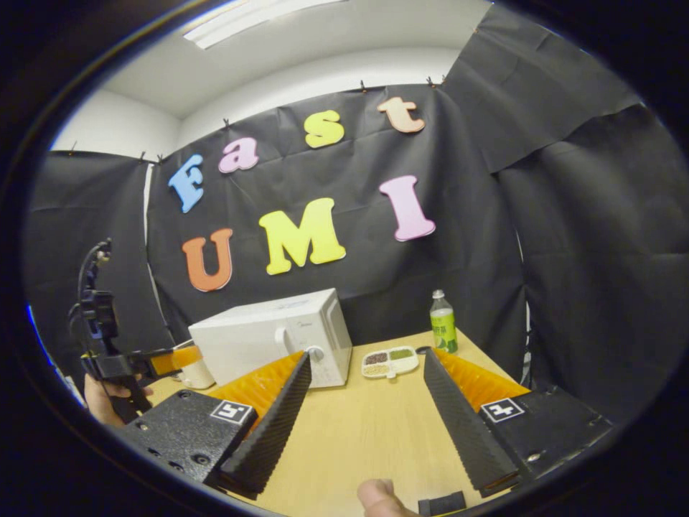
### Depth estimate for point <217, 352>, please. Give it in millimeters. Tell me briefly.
The camera sees point <217, 352> at a depth of 528 mm.

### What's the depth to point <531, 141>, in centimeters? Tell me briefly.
Point <531, 141> lies at roughly 48.1 cm from the camera.

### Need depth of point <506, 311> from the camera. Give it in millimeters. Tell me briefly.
Along the camera's viewing axis, point <506, 311> is 751 mm out.

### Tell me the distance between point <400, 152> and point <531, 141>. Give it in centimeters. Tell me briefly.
The straight-line distance between point <400, 152> and point <531, 141> is 57.7 cm.

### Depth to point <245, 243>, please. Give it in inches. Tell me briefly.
The distance between the lens and point <245, 243> is 38.0 in.

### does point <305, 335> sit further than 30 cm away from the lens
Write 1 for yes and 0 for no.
1

